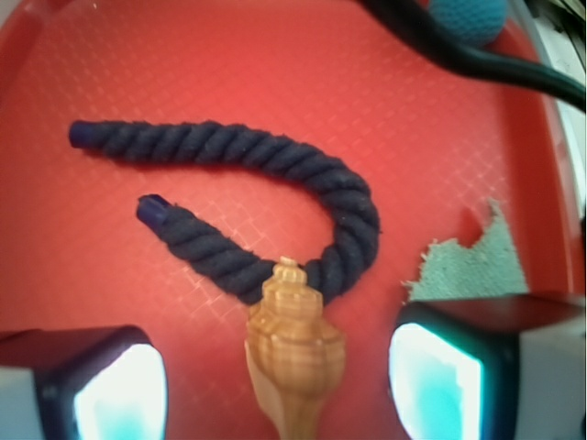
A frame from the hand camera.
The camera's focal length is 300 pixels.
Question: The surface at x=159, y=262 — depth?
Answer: roughly 0.126 m

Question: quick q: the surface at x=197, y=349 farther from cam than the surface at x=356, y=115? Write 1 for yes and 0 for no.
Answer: 0

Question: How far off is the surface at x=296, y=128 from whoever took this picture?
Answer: roughly 0.146 m

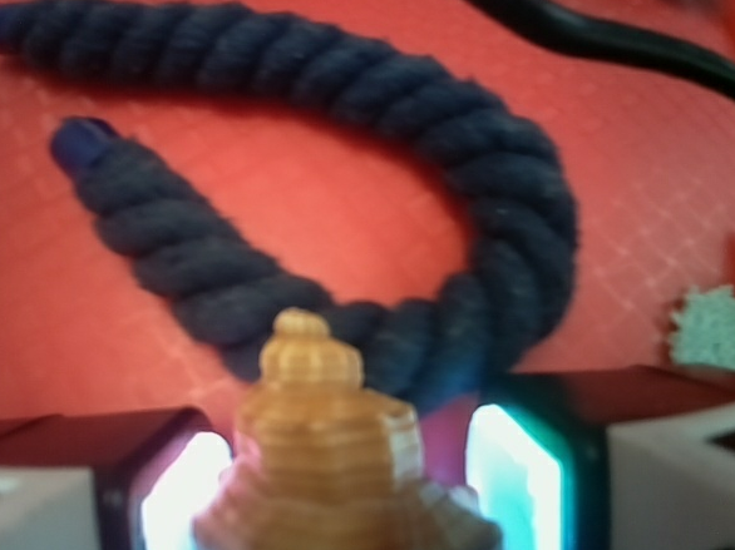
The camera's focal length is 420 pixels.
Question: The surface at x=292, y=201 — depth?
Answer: roughly 0.082 m

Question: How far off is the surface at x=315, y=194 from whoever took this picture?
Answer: roughly 0.083 m

